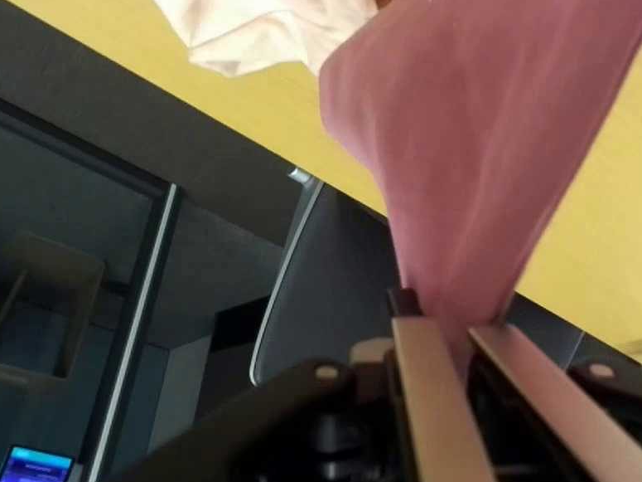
The depth of the surface at 198,22 is 39.9 centimetres.
The photo places the chair seen at 323,284 at a depth of 64.3 centimetres.
Judging by eye, the surface at 205,453 is 9.2 centimetres from the camera.
Relative to the camera, the surface at 21,80 is deeper than the surface at 202,436 by 187.4 centimetres.
The chair seen at 323,284 and the surface at 21,80 sit about 174.4 centimetres from each other.
The photo places the surface at 282,241 at a depth of 275.4 centimetres.
